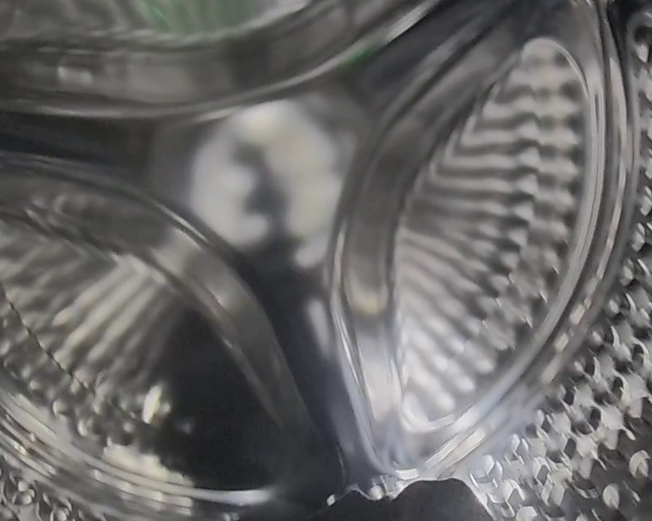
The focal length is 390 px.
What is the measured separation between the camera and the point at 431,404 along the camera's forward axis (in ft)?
0.870

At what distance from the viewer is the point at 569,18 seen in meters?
0.199

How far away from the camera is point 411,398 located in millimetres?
259

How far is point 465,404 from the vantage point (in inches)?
10.48

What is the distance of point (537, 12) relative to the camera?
0.656ft

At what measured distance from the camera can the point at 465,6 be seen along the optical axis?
0.194 meters
